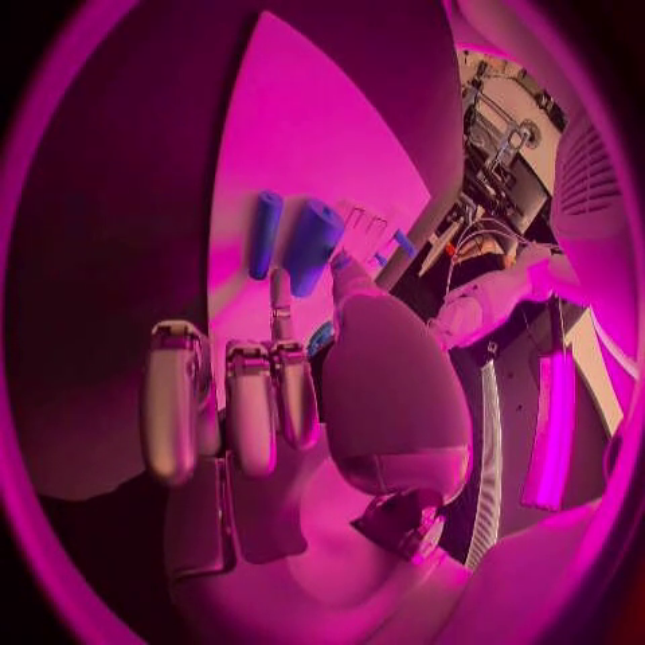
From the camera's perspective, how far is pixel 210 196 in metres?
0.08

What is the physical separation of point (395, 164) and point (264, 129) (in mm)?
154

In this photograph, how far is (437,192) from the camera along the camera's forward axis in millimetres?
308

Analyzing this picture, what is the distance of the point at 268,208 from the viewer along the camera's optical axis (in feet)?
0.29

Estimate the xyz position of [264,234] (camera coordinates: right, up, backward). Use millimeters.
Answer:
(-32, 42, -99)

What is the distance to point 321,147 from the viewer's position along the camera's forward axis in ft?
0.32

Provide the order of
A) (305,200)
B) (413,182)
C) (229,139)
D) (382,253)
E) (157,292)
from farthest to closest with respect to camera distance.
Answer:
(382,253) → (413,182) → (305,200) → (157,292) → (229,139)

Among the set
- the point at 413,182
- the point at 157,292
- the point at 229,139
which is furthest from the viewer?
the point at 413,182

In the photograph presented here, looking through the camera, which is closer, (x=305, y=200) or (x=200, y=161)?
(x=200, y=161)

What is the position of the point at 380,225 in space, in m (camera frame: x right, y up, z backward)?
(0.072, 0.089, -0.187)

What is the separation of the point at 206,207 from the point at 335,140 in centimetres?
9.0

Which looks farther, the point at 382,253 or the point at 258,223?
the point at 382,253

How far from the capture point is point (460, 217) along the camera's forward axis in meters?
1.12

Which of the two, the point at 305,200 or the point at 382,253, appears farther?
the point at 382,253

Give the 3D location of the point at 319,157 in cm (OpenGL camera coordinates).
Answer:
(0.1, 8.9, -10.3)

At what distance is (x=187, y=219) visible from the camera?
3.02 inches

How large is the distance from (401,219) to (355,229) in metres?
0.16

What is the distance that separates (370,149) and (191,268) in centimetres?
15.6

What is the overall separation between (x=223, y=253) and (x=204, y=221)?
23 millimetres

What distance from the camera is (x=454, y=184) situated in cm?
36.7

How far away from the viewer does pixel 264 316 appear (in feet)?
0.62

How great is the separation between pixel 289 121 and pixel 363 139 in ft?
0.23

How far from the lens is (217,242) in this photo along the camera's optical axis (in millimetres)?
96
